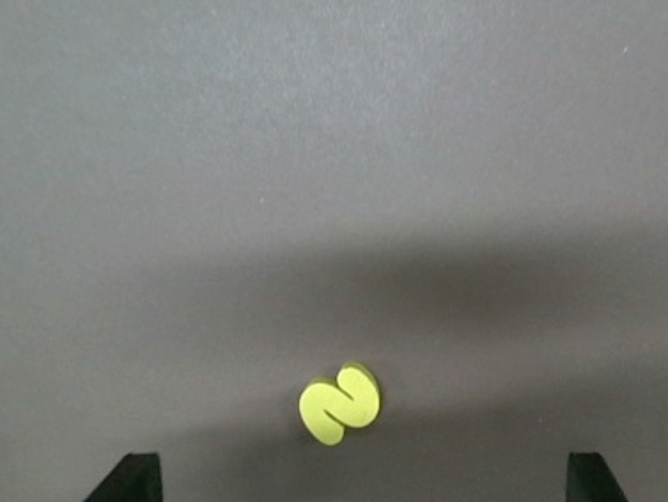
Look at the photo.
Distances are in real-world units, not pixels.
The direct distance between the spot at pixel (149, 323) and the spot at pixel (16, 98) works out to 81 millimetres.
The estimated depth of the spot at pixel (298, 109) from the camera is 213 millimetres.
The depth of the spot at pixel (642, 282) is 210 millimetres.
